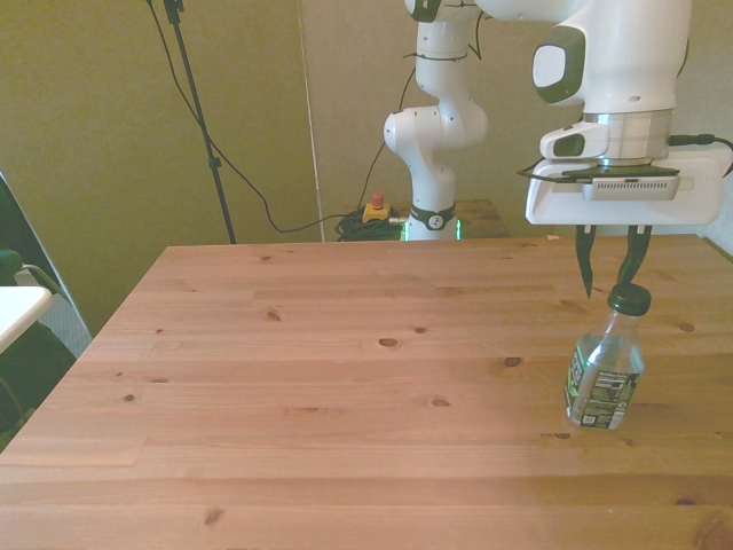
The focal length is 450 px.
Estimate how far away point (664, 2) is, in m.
0.416
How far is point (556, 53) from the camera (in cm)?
50.7
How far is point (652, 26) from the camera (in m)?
0.422
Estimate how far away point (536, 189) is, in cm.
52.8
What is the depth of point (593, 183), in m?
0.514
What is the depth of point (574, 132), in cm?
49.0
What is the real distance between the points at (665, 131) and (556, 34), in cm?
16.3
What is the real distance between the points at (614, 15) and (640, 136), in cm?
12.0
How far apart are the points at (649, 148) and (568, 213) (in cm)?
10.4
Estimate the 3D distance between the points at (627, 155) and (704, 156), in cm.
8.2
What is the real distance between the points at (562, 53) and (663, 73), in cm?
10.6
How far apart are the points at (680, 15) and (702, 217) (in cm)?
20.5
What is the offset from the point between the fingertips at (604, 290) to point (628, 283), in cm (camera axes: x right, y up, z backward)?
1.7, 0.9, 2.3
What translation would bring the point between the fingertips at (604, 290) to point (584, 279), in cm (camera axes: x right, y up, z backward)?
-2.9, 1.5, 0.9
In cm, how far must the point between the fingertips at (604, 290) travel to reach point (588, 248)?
6.6
